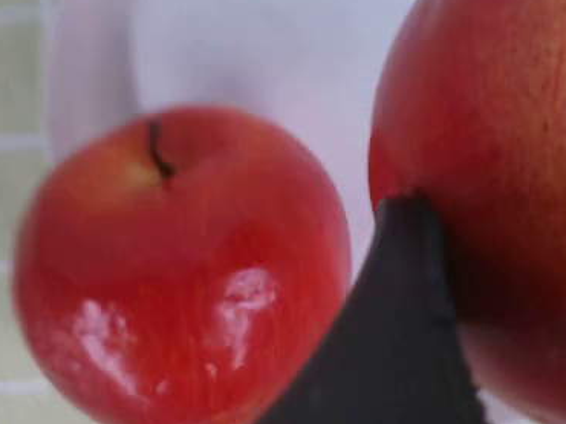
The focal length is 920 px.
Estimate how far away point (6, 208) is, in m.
0.30
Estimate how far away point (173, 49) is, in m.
0.27
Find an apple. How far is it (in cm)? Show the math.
Pixel: (182, 254)
Endpoints: (14, 269), (349, 269)
Size in pixels = 349 - 14 = 335 px
Physical size ≈ 7.7 cm
Depth = focal length × physical size / size in pixels = 920 × 7.7 / 335 = 21.1 cm
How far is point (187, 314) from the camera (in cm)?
19.4
